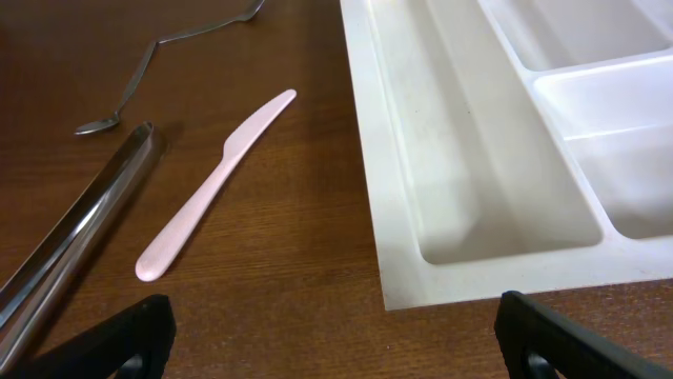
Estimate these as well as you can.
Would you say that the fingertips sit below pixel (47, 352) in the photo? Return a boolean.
False
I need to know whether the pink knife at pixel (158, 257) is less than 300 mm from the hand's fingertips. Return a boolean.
True
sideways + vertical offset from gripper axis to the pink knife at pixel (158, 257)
Left 114 mm and down 61 mm
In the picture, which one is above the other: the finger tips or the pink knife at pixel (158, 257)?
The pink knife at pixel (158, 257)
